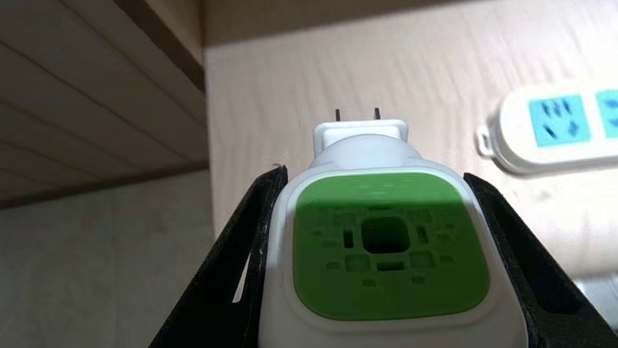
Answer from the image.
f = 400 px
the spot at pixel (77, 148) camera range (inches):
35.4
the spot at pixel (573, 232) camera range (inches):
9.8
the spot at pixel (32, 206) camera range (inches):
48.8
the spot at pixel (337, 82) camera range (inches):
12.1
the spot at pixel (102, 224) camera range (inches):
46.7
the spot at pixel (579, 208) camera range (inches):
9.8
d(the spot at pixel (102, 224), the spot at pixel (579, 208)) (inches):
47.8
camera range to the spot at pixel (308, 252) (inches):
3.3
